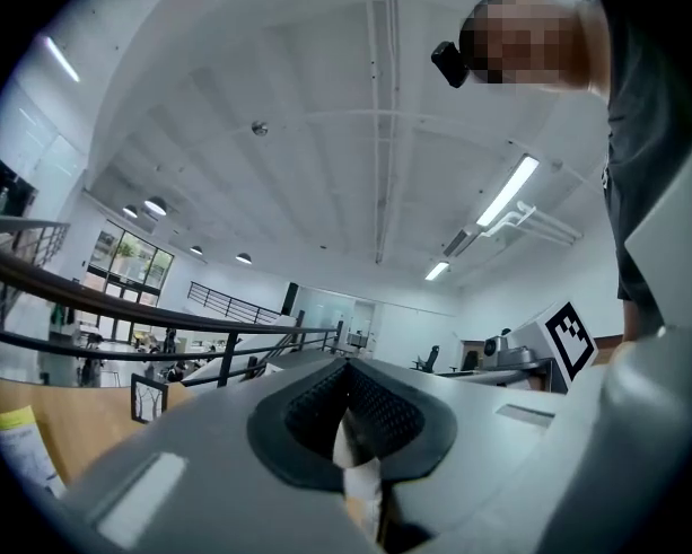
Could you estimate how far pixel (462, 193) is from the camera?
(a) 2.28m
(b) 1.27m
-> a
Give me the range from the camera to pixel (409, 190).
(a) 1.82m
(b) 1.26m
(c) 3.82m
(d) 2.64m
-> d
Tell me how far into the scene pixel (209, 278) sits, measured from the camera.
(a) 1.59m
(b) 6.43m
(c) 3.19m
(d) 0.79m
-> b
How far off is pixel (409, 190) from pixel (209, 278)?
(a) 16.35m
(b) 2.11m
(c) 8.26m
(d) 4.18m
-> c
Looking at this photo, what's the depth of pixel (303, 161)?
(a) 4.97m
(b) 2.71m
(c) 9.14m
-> b
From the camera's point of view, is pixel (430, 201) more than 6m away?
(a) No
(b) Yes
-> a
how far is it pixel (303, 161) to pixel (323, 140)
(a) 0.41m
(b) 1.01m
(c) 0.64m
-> c
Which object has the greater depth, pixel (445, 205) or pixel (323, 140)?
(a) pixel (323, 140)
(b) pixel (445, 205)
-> b
